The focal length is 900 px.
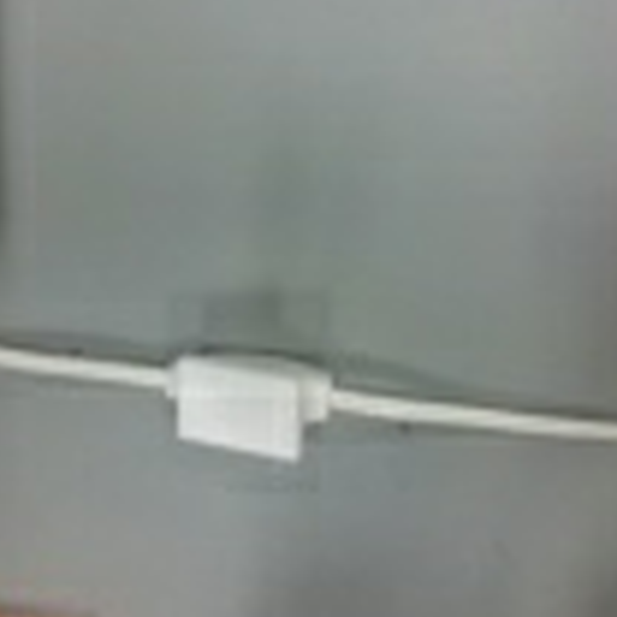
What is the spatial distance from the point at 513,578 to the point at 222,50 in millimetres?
220

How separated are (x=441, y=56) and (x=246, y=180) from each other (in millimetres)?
74

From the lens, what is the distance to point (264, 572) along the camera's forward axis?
0.351m

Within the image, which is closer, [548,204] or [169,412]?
[548,204]

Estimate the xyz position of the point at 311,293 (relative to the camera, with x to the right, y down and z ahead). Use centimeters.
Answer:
(0.1, -0.5, 31.2)

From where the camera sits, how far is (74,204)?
31.0cm

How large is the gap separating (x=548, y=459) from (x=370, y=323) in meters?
0.085

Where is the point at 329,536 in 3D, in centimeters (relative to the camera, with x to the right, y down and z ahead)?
(0.8, 8.8, 34.4)

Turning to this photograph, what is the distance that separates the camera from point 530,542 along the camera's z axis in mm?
338

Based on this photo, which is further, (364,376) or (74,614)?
(74,614)

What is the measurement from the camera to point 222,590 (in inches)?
13.96

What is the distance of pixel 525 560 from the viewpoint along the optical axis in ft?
1.115

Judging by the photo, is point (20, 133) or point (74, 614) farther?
point (74, 614)

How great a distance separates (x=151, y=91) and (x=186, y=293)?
0.222 ft

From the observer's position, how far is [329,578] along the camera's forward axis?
34.9 cm

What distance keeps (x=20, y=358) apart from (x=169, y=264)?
6.3 centimetres

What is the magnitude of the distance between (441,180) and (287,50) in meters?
0.064

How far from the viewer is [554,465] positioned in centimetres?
32.8

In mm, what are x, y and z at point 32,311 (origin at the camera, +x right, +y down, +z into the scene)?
(-98, 1, 323)

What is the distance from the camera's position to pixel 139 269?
12.40 inches

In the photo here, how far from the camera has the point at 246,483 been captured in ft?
1.114
